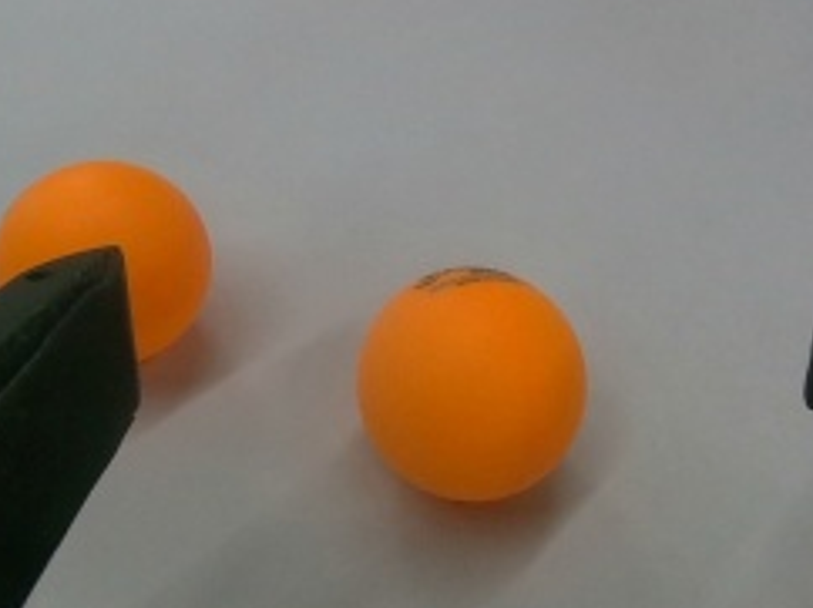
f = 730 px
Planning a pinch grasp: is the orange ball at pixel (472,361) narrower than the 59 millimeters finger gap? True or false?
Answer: true
